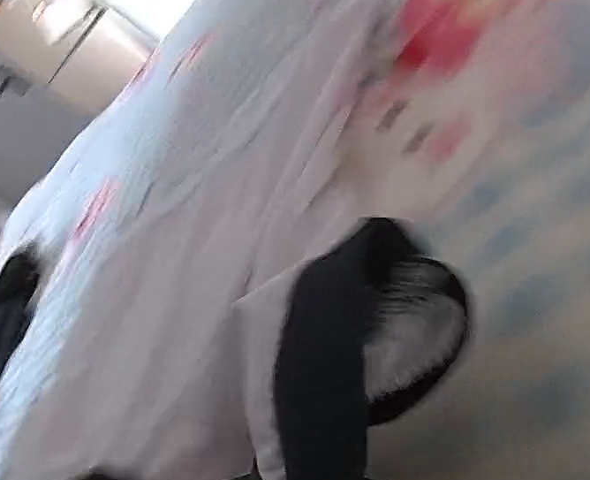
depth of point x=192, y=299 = 300 mm
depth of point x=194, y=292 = 304 mm
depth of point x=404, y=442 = 129 mm
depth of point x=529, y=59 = 193 mm
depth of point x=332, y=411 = 92 mm
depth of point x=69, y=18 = 1890 mm
